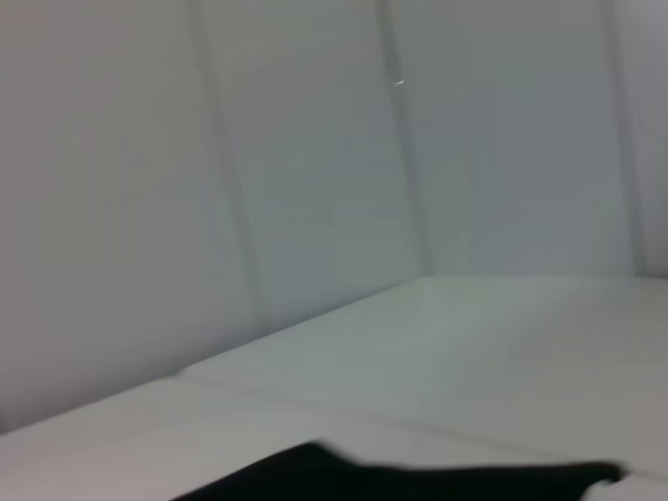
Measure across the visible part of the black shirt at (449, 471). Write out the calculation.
Physical size ≈ 28.7 cm
Opposite edges: (234, 471), (627, 471)
Size in the image = 627 − 234 = 393 px
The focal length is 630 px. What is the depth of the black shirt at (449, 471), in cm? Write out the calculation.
Distance = focal length × physical size ÷ size in the image = 630 × 28.7 ÷ 393 = 46.0 cm
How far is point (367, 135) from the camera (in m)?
1.123
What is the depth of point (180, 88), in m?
0.894
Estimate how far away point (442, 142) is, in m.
1.178
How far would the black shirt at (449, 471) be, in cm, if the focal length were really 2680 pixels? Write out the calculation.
Distance = focal length × physical size ÷ size in the image = 2680 × 28.7 ÷ 393 = 195.7 cm
